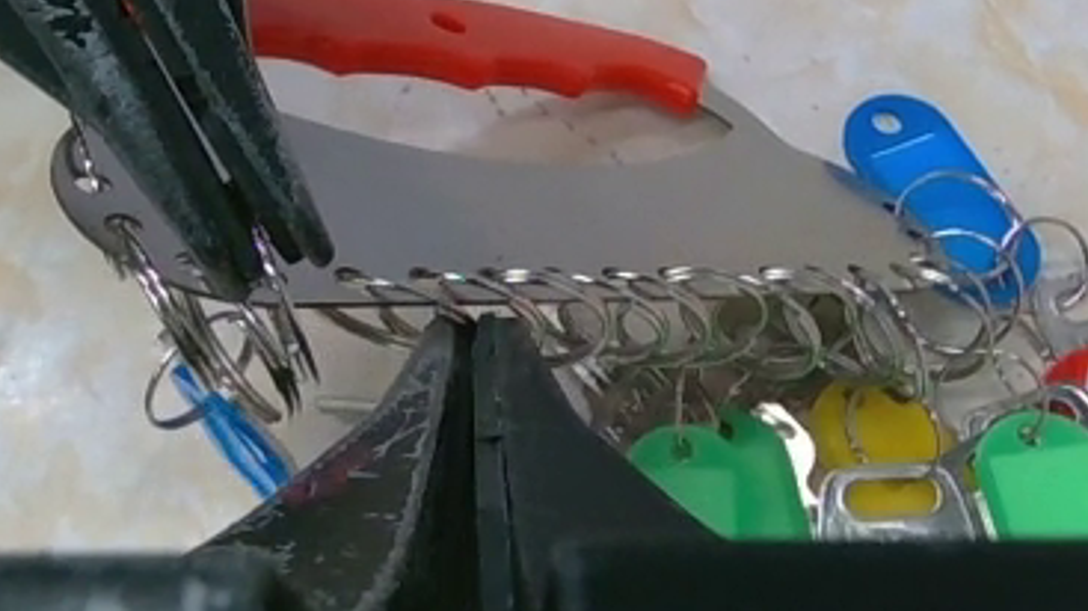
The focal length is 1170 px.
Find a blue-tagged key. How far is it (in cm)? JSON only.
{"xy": [905, 149], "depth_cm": 21.7}
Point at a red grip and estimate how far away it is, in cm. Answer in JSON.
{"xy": [339, 28], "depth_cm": 20.3}
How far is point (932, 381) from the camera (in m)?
0.195
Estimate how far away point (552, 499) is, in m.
0.088
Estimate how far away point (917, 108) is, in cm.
22.3
